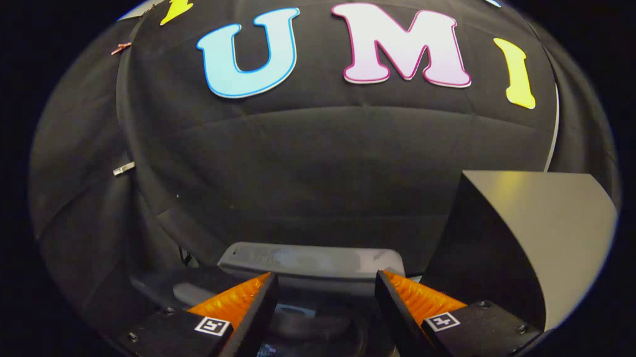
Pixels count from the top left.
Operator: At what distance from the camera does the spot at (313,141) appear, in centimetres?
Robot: 52.4 cm
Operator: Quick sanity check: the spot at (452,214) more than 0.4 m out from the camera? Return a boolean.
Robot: False
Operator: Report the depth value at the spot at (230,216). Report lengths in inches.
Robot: 26.5 in
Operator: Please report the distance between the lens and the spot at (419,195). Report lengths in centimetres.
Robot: 54.4 cm
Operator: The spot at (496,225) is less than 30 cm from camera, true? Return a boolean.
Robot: True
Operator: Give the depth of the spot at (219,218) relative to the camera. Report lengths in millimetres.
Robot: 688 mm
